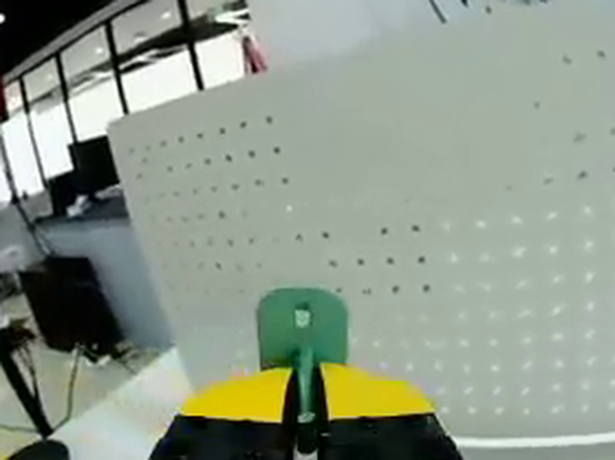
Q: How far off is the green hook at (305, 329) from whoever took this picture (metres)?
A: approximately 0.128 metres
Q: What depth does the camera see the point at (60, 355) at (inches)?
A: approximately 99.6 inches
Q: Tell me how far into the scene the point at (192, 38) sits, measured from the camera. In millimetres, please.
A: approximately 3704 millimetres
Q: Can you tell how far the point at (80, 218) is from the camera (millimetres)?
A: approximately 2461 millimetres
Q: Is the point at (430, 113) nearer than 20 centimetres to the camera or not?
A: no
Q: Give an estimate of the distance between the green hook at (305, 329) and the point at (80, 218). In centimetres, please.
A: approximately 267.1 centimetres
